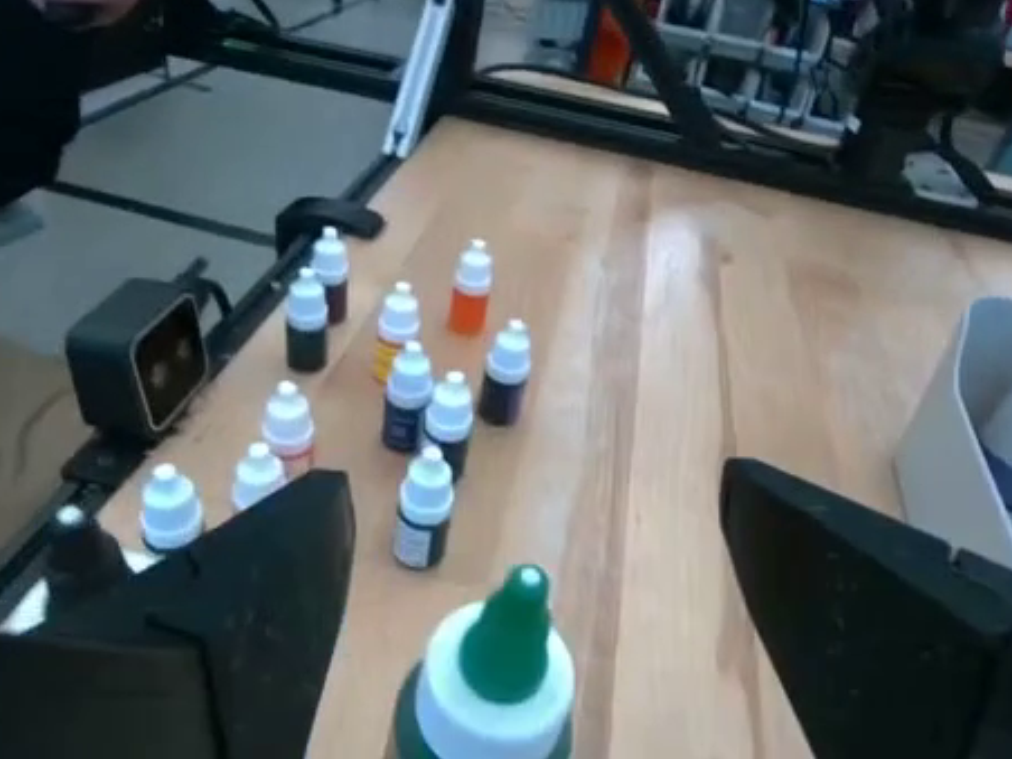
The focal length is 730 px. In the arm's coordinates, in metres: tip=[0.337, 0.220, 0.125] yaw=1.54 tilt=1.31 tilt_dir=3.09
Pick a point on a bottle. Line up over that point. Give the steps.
Bottle: pixel (484, 695)
Going straight down, the gripper lands at: (528, 546)
Gap right in the picture ≈ -0.005 m
Gap up in the picture ≈ -0.012 m
Picture right, in the arm's axes = (cos(yaw), sin(yaw)) = (cos(1.54), sin(1.54)) = (0.031, 1.000)
Picture up, in the arm's axes = (-sin(yaw), cos(yaw)) = (-1.000, 0.031)
Move = gap right × picture right + gap up × picture up = -0.005 × (0.031, 1.000) + (-0.012) × (-1.000, 0.031) = (0.012, -0.005) m
Goal = tip + move = (0.337, 0.220) + (0.012, -0.005) = (0.349, 0.215) m
Length of the move = √(0.012² + (-0.005)²) = 0.013 m
Lined up to begin with (within 0.02 m)? 0.013 < 0.02, so yes
